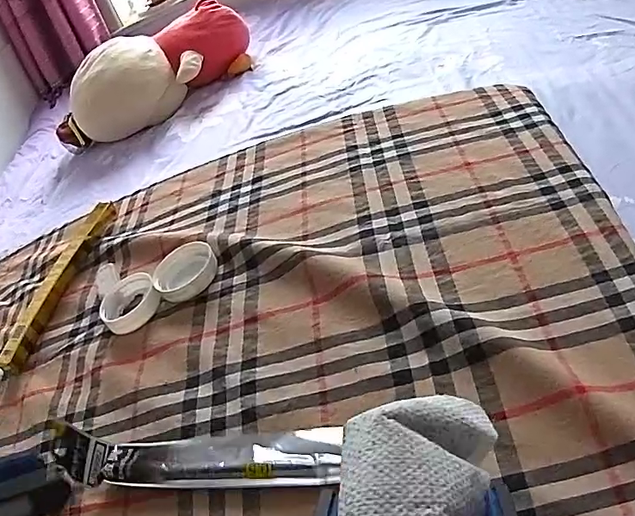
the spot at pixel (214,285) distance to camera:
30.5 centimetres
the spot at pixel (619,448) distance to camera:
15.8 centimetres
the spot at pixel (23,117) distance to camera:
163.0 centimetres
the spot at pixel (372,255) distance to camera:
27.5 centimetres
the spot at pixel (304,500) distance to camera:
18.9 centimetres
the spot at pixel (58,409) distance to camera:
28.0 centimetres
